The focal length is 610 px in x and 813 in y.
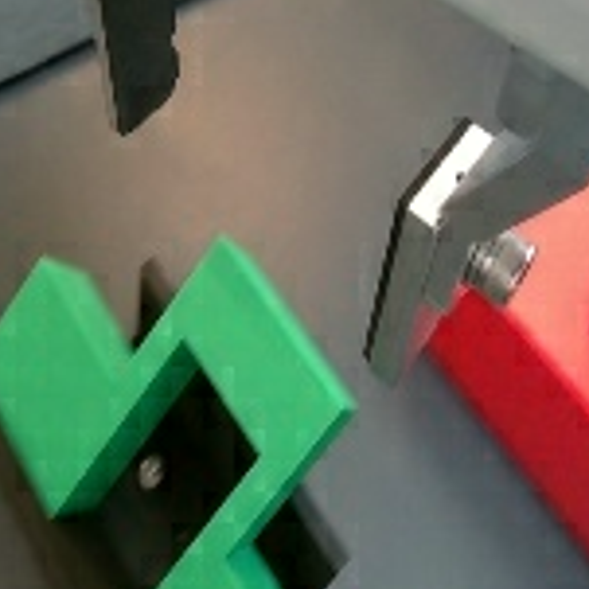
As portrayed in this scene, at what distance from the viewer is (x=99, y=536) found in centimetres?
23.2

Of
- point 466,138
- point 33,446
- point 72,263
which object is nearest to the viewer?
point 466,138

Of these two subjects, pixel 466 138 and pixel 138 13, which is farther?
pixel 138 13

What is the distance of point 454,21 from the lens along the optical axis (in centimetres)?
47.7

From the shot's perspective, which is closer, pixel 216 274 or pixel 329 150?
pixel 216 274

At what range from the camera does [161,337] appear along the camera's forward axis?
0.687ft

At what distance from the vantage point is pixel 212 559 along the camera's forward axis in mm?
196

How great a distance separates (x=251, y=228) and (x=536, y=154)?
24.6 centimetres

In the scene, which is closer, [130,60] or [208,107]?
[130,60]

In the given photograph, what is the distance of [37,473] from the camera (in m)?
0.215

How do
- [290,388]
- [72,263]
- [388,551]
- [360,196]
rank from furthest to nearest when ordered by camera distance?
[360,196] > [72,263] > [388,551] > [290,388]

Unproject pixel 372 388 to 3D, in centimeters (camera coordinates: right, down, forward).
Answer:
(3.9, 3.6, 31.3)

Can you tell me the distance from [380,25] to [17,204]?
0.902 ft

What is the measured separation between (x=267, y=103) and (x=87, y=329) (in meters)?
0.202

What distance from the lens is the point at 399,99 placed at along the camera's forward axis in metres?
0.420

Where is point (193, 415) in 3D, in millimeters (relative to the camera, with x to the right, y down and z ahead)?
(-44, 39, 260)

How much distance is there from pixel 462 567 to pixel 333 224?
15.4 cm

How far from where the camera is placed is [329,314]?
0.327 meters

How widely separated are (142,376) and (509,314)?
0.169 metres

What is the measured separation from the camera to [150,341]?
0.690 feet

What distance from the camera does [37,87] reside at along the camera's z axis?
0.342m

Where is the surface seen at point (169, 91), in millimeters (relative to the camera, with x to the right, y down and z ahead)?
(-35, -42, 167)

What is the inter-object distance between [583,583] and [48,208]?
29.7 cm
